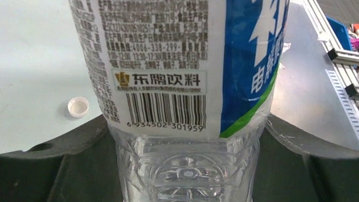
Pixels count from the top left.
<question>Exceeds 6 centimetres in width: the white cap at pixel (79, 105)? Reply YES or NO.</question>
<answer>NO</answer>
<question>I'm trying to tell which is farther from the camera, the blue-green label at pixel (177, 36) or the white cap at pixel (79, 105).</question>
<answer>the white cap</answer>
